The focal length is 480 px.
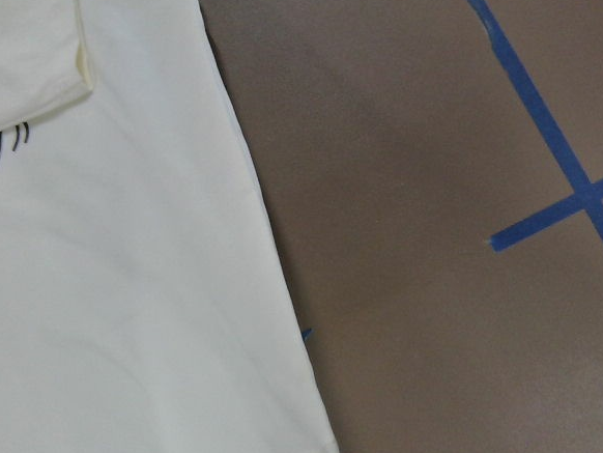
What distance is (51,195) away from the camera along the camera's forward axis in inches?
12.35

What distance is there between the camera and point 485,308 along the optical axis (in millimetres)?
278

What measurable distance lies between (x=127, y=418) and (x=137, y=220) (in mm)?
122

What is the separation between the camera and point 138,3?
12.38 inches

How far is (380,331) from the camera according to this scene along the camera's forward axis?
28.6 cm

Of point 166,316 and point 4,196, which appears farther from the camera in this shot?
point 4,196

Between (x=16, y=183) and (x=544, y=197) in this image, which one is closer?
(x=544, y=197)

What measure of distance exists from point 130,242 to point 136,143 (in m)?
0.06

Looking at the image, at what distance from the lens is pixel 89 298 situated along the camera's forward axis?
1.001 ft

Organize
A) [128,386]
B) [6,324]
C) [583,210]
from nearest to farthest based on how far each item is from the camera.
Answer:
1. [583,210]
2. [128,386]
3. [6,324]

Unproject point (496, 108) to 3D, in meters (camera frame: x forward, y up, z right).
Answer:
(0.281, 0.069, 0.114)

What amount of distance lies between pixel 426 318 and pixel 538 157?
0.11 m

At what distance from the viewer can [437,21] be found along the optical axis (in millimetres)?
288

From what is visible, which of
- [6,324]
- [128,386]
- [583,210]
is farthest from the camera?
[6,324]

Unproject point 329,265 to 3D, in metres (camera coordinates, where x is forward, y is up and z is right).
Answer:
(0.292, -0.024, 0.017)

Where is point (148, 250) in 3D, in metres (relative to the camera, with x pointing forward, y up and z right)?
(0.299, -0.015, -0.096)

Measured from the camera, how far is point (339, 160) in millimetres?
293

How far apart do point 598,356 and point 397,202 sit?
0.14 meters

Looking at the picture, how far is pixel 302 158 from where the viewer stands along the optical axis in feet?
0.97

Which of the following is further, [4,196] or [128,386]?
[4,196]

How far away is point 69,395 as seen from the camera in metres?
0.30

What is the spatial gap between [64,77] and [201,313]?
0.18 m

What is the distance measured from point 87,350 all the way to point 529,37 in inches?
12.92
